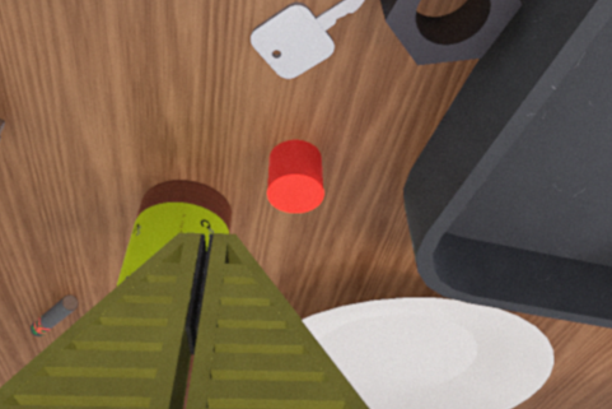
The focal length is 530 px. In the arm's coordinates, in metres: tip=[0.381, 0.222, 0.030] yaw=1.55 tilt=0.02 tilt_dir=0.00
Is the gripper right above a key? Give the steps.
Key: at (299, 36)
Going straight down, the gripper lands at: (242, 23)
Offset right in the picture ≈ 0.022 m
Offset up in the picture ≈ -0.003 m
Picture right, in the arm's axes = (cos(yaw), sin(yaw)) = (cos(1.55), sin(1.55)) = (0.021, 1.000)
Picture up, in the arm's axes = (-sin(yaw), cos(yaw)) = (-1.000, 0.021)
Move = offset right × picture right + offset up × picture up = 0.022 × (0.021, 1.000) + (-0.003) × (-1.000, 0.021) = (0.003, 0.022) m
Target = tip + move = (0.381, 0.222) + (0.003, 0.022) = (0.384, 0.244) m
Distance to move = √(0.003² + 0.022²) = 0.022 m
Lined up (within 0.02 m)? 0.022 ≥ 0.02, so no
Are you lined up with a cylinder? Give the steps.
Cylinder: at (295, 176)
Going straight down, the gripper lands at: (242, 23)
Offset right in the picture ≈ 0.022 m
Offset up in the picture ≈ -0.059 m
Picture right, in the arm's axes = (cos(yaw), sin(yaw)) = (cos(1.55), sin(1.55)) = (0.021, 1.000)
Picture up, in the arm's axes = (-sin(yaw), cos(yaw)) = (-1.000, 0.021)
Move = offset right × picture right + offset up × picture up = 0.022 × (0.021, 1.000) + (-0.059) × (-1.000, 0.021) = (0.059, 0.021) m
Target = tip + move = (0.381, 0.222) + (0.059, 0.021) = (0.440, 0.243) m
Distance to move = √(0.059² + 0.021²) = 0.063 m
Lined up (within 0.02 m)? 0.063 ≥ 0.02, so no
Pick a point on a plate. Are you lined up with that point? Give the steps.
Plate: at (434, 359)
Going straight down, the gripper lands at: (242, 23)
Offset right in the picture ≈ 0.127 m
Offset up in the picture ≈ -0.257 m
Picture right, in the arm's axes = (cos(yaw), sin(yaw)) = (cos(1.55), sin(1.55)) = (0.021, 1.000)
Picture up, in the arm's axes = (-sin(yaw), cos(yaw)) = (-1.000, 0.021)
Move = offset right × picture right + offset up × picture up = 0.127 × (0.021, 1.000) + (-0.257) × (-1.000, 0.021) = (0.260, 0.122) m
Target = tip + move = (0.381, 0.222) + (0.260, 0.122) = (0.641, 0.344) m
Distance to move = √(0.260² + 0.122²) = 0.287 m
Lined up (within 0.02 m)? 0.287 ≥ 0.02, so no
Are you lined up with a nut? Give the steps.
Nut: at (462, 23)
Going straight down, the gripper lands at: (242, 23)
Offset right in the picture ≈ 0.080 m
Offset up in the picture ≈ 0.009 m
Picture right, in the arm's axes = (cos(yaw), sin(yaw)) = (cos(1.55), sin(1.55)) = (0.021, 1.000)
Picture up, in the arm's axes = (-sin(yaw), cos(yaw)) = (-1.000, 0.021)
Move = offset right × picture right + offset up × picture up = 0.080 × (0.021, 1.000) + 0.009 × (-1.000, 0.021) = (-0.007, 0.080) m
Target = tip + move = (0.381, 0.222) + (-0.007, 0.080) = (0.374, 0.302) m
Distance to move = √((-0.007)² + 0.080²) = 0.080 m
Lined up (within 0.02 m)? 0.080 ≥ 0.02, so no
